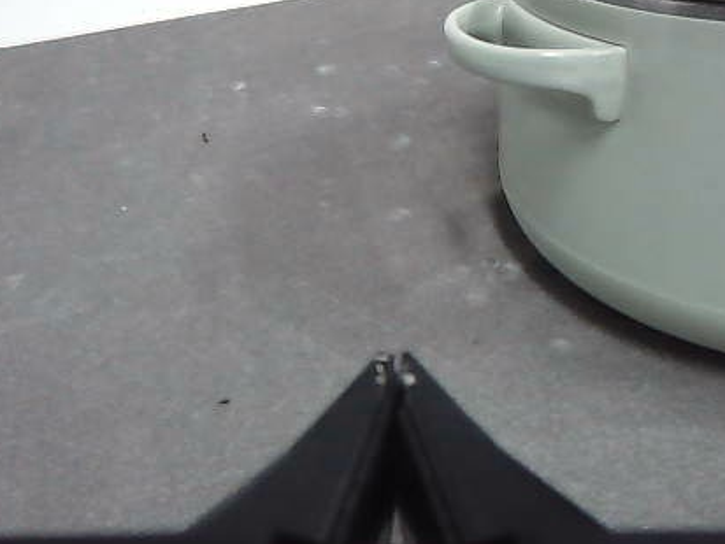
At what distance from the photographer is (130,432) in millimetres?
308

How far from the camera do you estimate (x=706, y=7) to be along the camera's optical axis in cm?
21.7

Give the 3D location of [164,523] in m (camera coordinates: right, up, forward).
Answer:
(-0.065, -0.082, 0.272)

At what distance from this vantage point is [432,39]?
620 millimetres

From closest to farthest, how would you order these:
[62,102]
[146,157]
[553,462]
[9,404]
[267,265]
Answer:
[553,462]
[9,404]
[267,265]
[146,157]
[62,102]

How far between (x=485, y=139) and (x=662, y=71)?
0.238m

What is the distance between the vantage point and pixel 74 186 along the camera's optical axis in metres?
0.484

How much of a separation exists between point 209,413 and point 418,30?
1.416ft

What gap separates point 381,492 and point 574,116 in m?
0.186

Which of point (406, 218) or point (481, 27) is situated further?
point (406, 218)

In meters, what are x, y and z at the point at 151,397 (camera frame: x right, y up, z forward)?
(-0.083, -0.049, 0.322)

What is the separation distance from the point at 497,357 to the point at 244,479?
0.107m

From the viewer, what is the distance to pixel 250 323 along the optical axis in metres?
0.353

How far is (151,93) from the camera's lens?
0.600m

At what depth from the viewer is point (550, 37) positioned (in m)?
0.263

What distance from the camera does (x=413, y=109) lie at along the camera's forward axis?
51.8 centimetres

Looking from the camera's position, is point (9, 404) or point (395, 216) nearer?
point (9, 404)

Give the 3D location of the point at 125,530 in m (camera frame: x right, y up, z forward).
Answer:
(-0.077, -0.084, 0.271)

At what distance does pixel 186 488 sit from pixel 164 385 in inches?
2.22

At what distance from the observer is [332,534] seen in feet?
0.264

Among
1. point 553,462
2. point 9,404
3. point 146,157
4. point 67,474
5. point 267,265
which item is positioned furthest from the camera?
point 146,157

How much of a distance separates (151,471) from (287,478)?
21.5 cm

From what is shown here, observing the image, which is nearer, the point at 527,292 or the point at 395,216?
the point at 527,292
